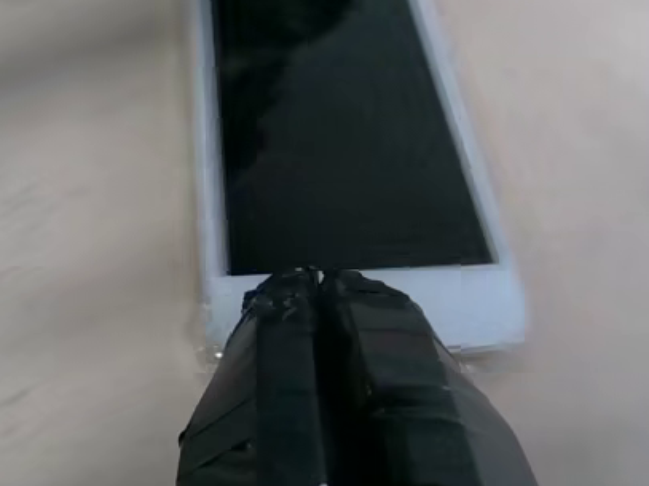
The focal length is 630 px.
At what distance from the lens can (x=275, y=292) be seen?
0.272ft

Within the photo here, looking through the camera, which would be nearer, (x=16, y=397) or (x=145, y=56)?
(x=16, y=397)

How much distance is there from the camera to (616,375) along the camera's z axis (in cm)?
12.1

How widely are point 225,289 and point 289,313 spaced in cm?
3.6

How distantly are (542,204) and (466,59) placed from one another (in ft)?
0.130

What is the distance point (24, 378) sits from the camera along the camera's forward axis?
0.105 metres

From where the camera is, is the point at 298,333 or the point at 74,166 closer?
the point at 298,333

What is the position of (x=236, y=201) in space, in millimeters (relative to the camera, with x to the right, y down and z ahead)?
(-17, -8, 121)

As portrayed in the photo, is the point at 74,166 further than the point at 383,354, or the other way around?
the point at 74,166

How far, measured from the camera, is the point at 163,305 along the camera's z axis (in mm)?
114

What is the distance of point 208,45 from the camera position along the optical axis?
138mm

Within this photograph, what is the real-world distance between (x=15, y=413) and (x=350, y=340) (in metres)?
0.065

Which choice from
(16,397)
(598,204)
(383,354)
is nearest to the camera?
(383,354)

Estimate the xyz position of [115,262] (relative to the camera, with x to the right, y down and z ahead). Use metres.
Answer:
(-0.040, 0.004, 0.117)

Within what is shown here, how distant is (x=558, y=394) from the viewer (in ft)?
0.383

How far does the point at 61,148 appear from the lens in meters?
0.127

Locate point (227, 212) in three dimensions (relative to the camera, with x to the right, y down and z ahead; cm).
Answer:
(-1.9, -0.6, 11.9)

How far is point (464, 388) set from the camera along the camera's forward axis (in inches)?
2.67

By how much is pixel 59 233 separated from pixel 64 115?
29 mm

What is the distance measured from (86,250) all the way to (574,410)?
0.307ft

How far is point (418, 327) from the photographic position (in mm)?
75

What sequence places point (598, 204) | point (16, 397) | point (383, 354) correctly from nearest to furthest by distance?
1. point (383, 354)
2. point (16, 397)
3. point (598, 204)

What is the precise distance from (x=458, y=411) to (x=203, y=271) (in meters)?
0.064
